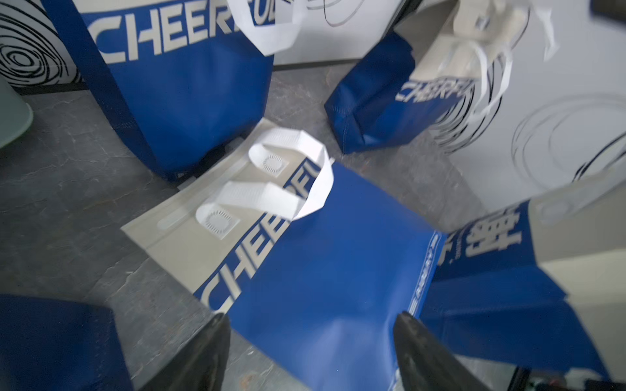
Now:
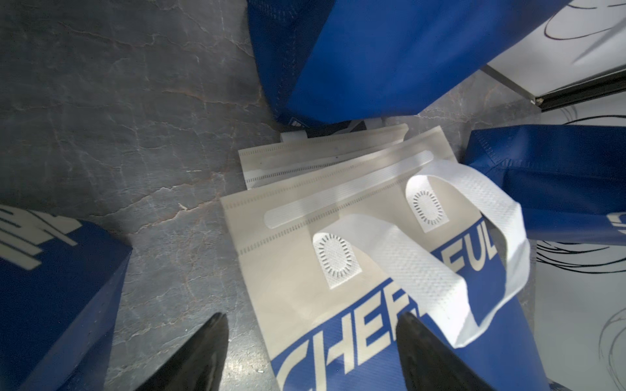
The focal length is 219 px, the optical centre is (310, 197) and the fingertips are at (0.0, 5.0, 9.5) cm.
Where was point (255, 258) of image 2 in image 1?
[160, 248]
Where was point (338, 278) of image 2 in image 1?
[225, 231]
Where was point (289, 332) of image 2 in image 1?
[201, 275]
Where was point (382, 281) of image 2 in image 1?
[258, 218]
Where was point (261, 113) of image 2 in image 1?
[159, 184]
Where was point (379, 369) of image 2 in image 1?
[272, 262]
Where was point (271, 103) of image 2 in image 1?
[160, 174]
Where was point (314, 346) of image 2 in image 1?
[222, 274]
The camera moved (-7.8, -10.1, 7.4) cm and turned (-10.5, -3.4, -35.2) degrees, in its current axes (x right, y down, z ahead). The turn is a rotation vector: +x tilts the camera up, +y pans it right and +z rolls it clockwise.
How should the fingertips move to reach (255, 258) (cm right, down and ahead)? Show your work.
Same point in image 1: (160, 248)
Lens distortion: small
Without the rotation = (160, 248) rotated by (10.5, 3.4, 35.2) degrees = (186, 120)
Shift in y = 120 - 258 = -138 px
Pixels from centre = 120 - 197 = -77 px
Depth = (focal length * move down - pixels from centre * move ahead) / shift = (219 * (-10.1) - (-77) * 7.4) / (-138) = (-2211.9 - (-569.8)) / (-138) = -1642.1 / (-138) = 11.9 cm
Right of the camera: about -3.0 cm
Down from the camera: about 3.1 cm
From the fingertips = (right, down, depth) - fingertips = (-3.0, 3.1, 11.9) - (0.0, 5.0, 9.5) = (-3.0, -1.9, 2.4) cm
Would the fingertips close on that exact spot? no
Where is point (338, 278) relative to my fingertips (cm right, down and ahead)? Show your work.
Same point in image 1: (225, 231)
Lens distortion: small
Without the rotation = (225, 231) rotated by (10.5, 3.4, 35.2) degrees = (246, 142)
Shift in y = 142 - 278 = -136 px
Pixels from centre = 142 - 197 = -55 px
Depth = (focal length * move down - pixels from centre * move ahead) / shift = (219 * (-10.1) - (-55) * 7.4) / (-136) = (-2211.9 - (-407)) / (-136) = -1804.9 / (-136) = 13.3 cm
Right of the camera: about 1.7 cm
Down from the camera: about 4.6 cm
From the fingertips = (right, down, depth) - fingertips = (1.7, 4.6, 13.3) - (0.0, 5.0, 9.5) = (1.7, -0.4, 3.8) cm
Would the fingertips close on that exact spot? no
